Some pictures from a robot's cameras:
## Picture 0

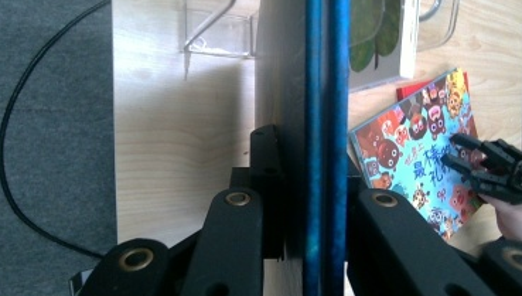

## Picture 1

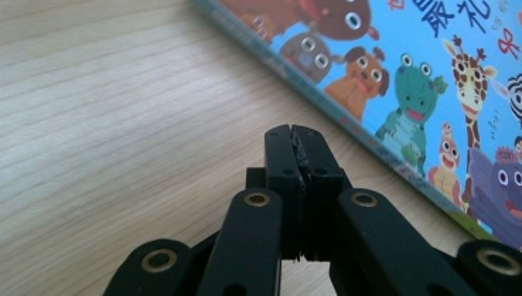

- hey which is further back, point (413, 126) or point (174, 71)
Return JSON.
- {"result": "point (413, 126)"}
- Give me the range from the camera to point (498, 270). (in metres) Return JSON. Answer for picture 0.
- {"result_m": 0.057}
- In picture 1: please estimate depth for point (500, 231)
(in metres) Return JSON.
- {"result_m": 0.179}
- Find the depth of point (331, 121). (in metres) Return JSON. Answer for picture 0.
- {"result_m": 0.065}
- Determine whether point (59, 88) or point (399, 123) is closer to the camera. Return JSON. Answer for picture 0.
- {"result": "point (399, 123)"}
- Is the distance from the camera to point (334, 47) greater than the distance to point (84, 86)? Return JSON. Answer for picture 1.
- {"result": true}
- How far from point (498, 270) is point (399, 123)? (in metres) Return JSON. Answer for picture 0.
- {"result_m": 0.433}
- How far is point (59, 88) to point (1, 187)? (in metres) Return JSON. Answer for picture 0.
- {"result_m": 0.288}
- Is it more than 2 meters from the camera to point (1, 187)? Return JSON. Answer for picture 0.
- {"result": false}
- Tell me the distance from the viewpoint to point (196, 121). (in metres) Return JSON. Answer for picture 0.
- {"result_m": 0.337}
